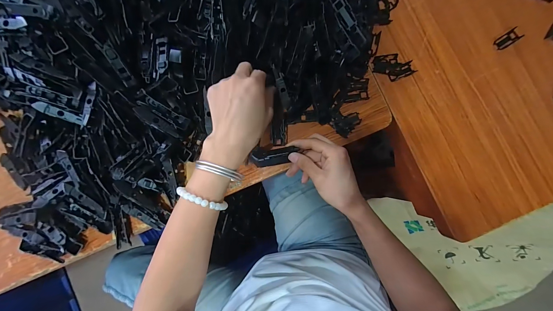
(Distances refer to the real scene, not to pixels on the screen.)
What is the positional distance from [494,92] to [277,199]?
410mm

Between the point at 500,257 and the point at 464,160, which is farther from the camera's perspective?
the point at 500,257

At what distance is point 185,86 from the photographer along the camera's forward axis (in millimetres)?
316

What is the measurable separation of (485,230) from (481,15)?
338mm

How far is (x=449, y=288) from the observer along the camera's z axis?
0.65 meters

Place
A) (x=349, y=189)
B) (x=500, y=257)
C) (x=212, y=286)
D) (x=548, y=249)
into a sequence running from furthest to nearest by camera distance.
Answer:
(x=500, y=257), (x=548, y=249), (x=212, y=286), (x=349, y=189)

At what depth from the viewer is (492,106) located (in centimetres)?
36.1

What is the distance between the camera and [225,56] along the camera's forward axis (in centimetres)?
31.1

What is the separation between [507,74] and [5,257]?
80.9 cm

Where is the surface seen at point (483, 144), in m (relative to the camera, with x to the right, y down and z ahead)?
(0.316, -0.016, 0.356)

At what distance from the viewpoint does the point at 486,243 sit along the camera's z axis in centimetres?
58.9

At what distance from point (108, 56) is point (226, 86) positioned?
0.17 m

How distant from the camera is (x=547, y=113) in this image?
356 millimetres

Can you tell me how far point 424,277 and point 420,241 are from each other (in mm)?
446

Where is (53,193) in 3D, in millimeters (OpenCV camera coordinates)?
(-309, 53, 323)

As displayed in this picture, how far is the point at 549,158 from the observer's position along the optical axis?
349 millimetres

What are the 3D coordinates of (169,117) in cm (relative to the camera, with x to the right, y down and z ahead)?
(-14.8, -5.2, 32.3)

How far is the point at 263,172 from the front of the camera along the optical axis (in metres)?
0.36

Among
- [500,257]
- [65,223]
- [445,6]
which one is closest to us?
[65,223]

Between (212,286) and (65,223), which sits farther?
(212,286)

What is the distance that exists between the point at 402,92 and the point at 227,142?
0.28 meters

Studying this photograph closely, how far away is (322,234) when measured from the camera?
444mm

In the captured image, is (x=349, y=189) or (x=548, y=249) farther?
(x=548, y=249)
